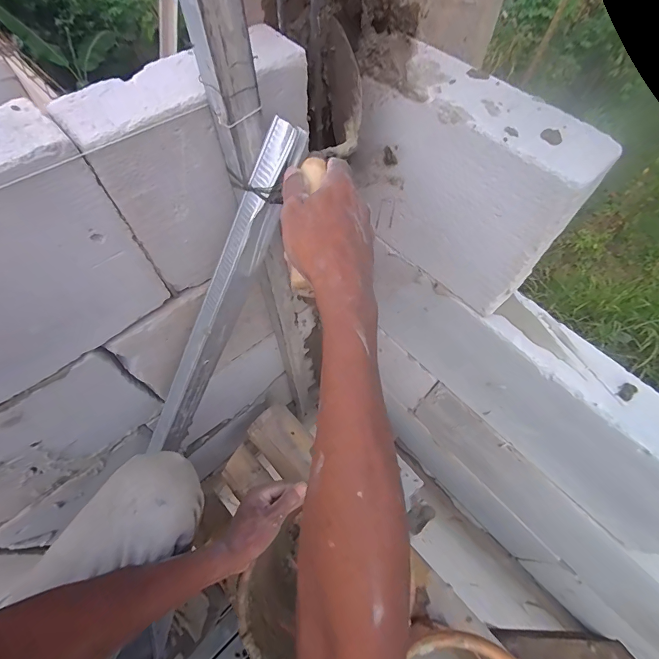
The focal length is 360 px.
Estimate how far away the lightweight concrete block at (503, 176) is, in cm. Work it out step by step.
Edges: (363, 76), (566, 227)
Real size ~ 27.8 cm
Size in pixels = sqrt((566 - 363)**2 + (227 - 76)**2) = 253 px
Distance from the camera = focal length * real size / size in pixels = 360 * 27.8 / 253 = 39.6 cm
